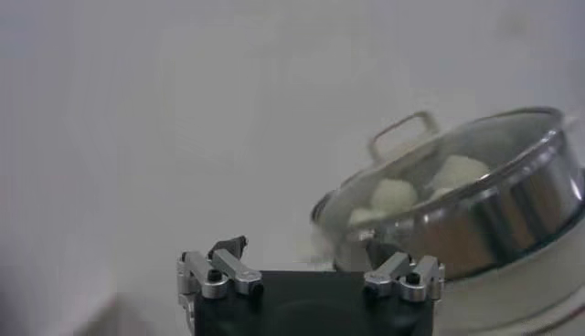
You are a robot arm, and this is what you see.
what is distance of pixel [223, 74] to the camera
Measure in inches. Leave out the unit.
25.3

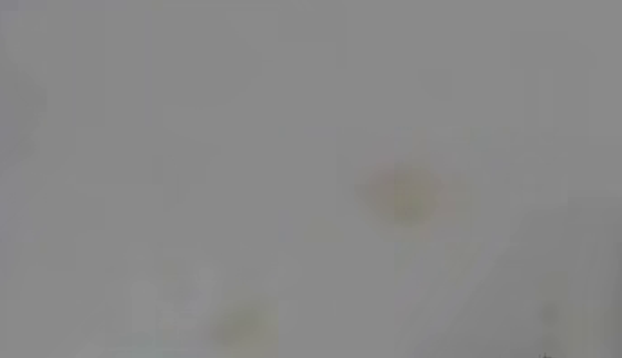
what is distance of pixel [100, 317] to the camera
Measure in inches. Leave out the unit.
26.3

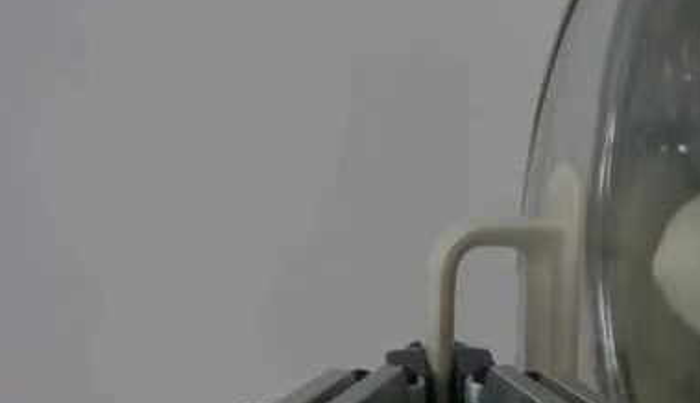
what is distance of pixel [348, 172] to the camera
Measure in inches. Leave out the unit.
21.2

